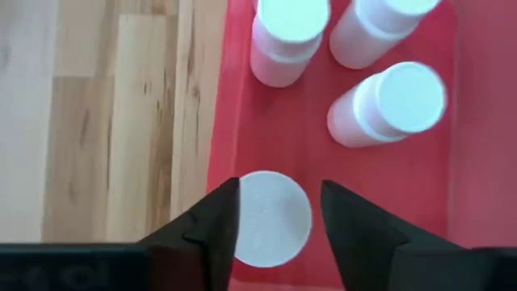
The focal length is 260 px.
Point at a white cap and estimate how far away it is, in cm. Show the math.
Position in the image: (275, 219)
Endpoints: (271, 267), (278, 173)
Size in pixels = √((278 − 271)² + (267 − 173)²) = 94 px
Real size ≈ 4.4 cm
Distance from the camera = focal length × real size / size in pixels = 260 × 4.4 / 94 = 12.2 cm
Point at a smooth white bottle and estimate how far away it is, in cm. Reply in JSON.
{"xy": [292, 20], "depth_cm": 12.8}
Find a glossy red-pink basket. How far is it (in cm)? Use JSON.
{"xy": [439, 177], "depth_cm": 20.0}
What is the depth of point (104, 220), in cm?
18.3
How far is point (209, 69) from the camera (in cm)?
19.6
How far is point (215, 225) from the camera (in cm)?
6.8
